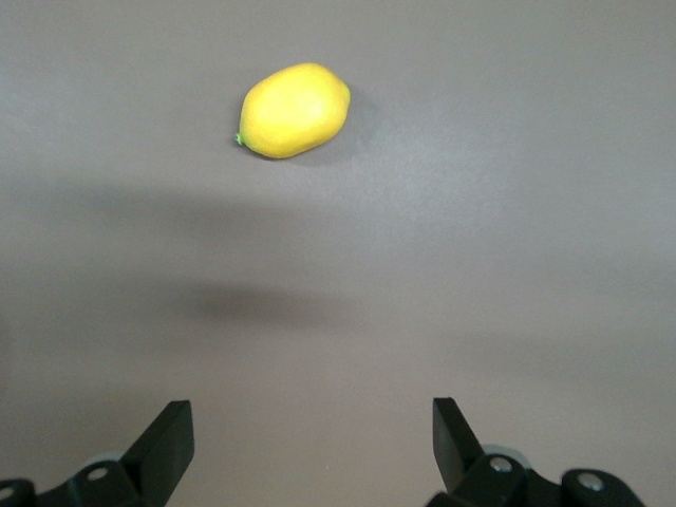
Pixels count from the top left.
gripper translation to the lemon: left 19 mm, up 142 mm, forward 123 mm
